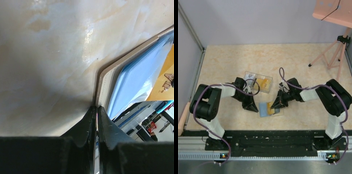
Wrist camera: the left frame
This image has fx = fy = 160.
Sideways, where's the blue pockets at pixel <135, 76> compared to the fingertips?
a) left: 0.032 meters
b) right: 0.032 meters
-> b)
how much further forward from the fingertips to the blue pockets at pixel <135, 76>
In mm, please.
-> 6 millimeters
